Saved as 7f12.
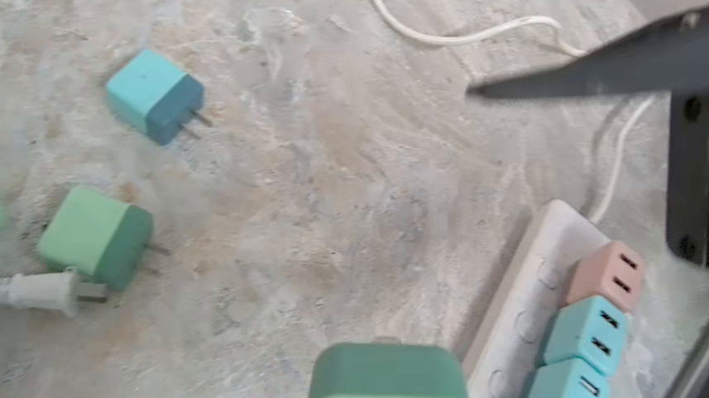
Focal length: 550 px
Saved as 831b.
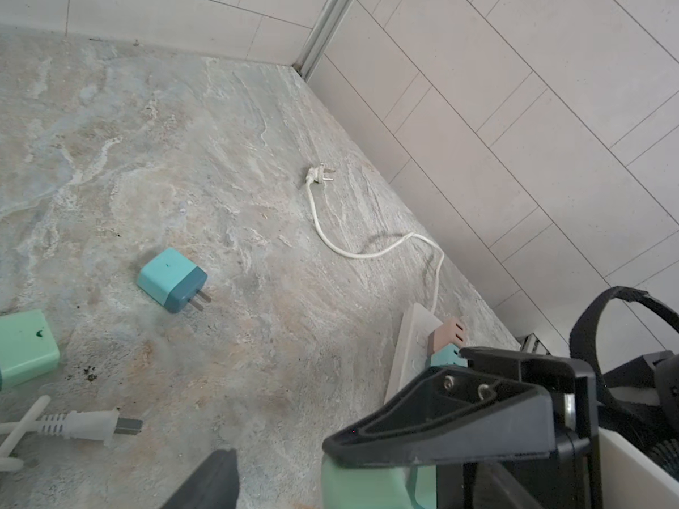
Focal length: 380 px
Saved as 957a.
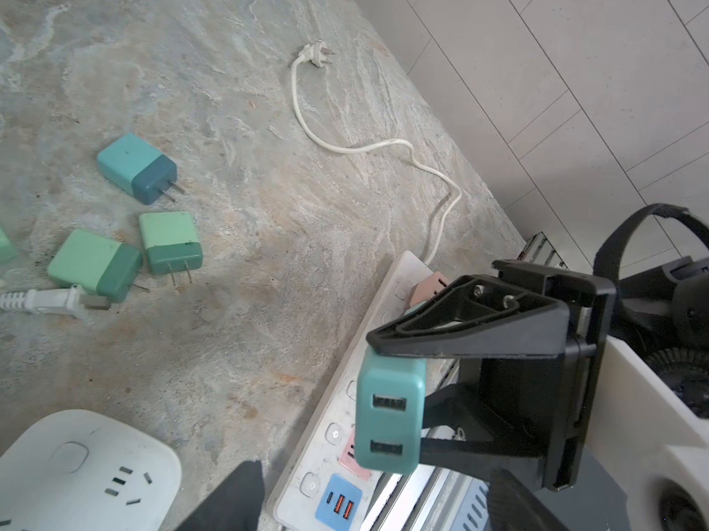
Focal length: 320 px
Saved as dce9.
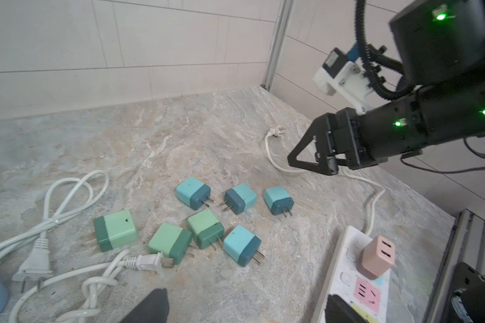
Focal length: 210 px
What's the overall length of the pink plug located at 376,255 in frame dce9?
0.054 m

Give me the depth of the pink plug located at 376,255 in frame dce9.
0.281 m

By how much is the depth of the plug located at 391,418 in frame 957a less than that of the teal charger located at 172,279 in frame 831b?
0.225 m

